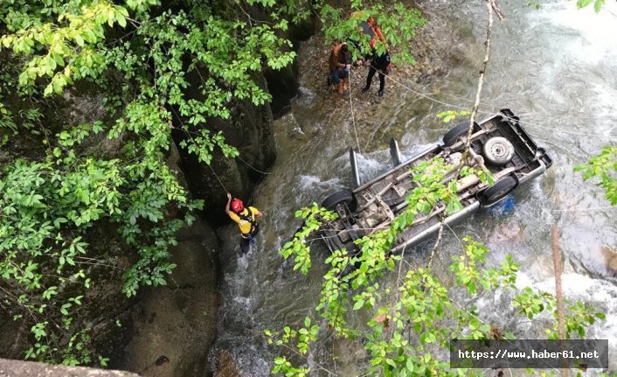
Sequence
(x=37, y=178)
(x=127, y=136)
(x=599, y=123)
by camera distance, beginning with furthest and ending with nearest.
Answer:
(x=599, y=123) > (x=127, y=136) > (x=37, y=178)

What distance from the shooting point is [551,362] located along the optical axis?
5.22m

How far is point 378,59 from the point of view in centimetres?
916

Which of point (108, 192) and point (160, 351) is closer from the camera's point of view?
point (108, 192)

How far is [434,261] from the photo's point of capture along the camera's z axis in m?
7.72

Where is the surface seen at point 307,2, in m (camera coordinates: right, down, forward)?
(-0.03, -3.66, 7.41)

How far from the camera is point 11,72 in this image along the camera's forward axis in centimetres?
469

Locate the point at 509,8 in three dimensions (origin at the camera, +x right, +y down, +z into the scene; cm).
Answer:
(631, -566, 1186)

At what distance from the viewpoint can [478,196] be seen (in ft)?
24.5

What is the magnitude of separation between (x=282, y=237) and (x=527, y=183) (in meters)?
5.60

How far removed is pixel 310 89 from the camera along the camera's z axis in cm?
1040

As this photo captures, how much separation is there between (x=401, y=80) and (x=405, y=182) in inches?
150

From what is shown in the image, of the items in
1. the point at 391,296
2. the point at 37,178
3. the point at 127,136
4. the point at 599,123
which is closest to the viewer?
the point at 37,178

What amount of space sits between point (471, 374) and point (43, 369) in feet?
11.9

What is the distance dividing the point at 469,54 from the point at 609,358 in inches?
311

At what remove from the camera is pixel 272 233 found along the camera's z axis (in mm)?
8367

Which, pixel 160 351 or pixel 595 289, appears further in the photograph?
pixel 595 289

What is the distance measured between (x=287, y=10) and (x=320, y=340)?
6.02m

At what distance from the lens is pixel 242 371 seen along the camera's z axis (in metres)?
6.75

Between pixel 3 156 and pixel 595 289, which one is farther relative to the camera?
pixel 595 289

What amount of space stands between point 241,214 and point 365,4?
5.80m

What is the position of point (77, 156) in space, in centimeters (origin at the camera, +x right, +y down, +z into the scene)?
(-311, -44, 507)

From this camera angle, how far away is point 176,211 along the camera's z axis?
669cm
